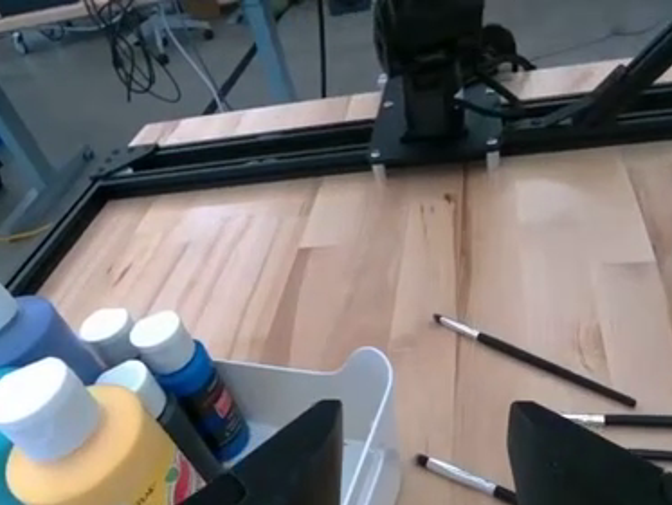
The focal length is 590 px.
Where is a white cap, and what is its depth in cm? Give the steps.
Position in the image: (40, 406)
Edge pixels: (10, 375), (78, 444)
Apparent span = sqrt((78 - 10)^2 + (444 - 375)^2) = 97 px
True span: about 3.1 cm
Distance from the camera = focal length * true span / apparent span = 590 * 3.1 / 97 = 18.9 cm
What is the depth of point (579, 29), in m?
2.920
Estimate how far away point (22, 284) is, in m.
0.519
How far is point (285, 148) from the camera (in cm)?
61.7
